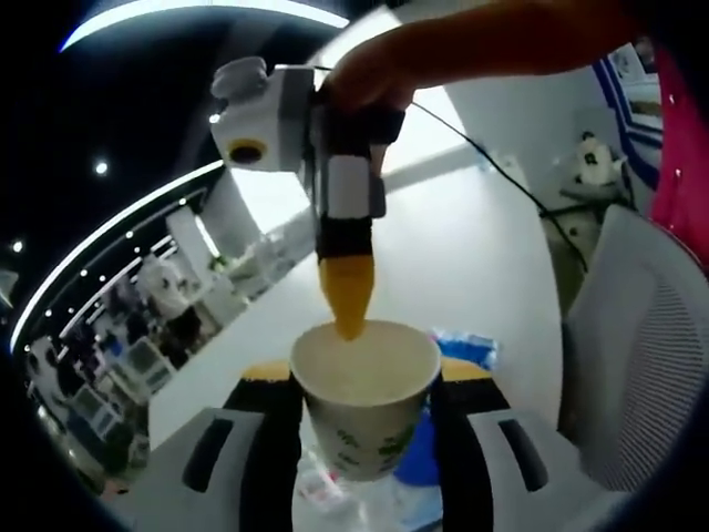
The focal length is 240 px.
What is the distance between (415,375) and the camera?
8.5 cm

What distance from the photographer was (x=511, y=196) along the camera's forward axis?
750mm

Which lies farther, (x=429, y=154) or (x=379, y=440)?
(x=429, y=154)

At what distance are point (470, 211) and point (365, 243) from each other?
834 mm

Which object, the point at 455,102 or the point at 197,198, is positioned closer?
the point at 455,102

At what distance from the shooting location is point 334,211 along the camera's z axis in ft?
0.359

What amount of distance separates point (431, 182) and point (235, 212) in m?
4.539

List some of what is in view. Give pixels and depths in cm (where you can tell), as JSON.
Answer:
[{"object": "white paper cup", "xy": [366, 410], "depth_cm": 6.7}, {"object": "grey mesh chair", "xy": [638, 333]}]

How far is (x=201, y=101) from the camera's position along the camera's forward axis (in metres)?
2.000

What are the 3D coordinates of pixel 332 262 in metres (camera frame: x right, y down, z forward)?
(-0.015, 0.001, 0.115)

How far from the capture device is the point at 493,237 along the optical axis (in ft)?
1.867

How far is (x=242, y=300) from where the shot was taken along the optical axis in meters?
2.892

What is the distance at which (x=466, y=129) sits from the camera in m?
1.840

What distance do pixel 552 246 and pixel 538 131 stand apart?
41.42 inches

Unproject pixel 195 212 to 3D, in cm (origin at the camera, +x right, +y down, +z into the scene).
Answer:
(-438.7, -124.5, 490.7)

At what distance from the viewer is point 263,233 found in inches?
178.23

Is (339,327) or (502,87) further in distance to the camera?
(502,87)

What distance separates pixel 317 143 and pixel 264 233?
4.858 m
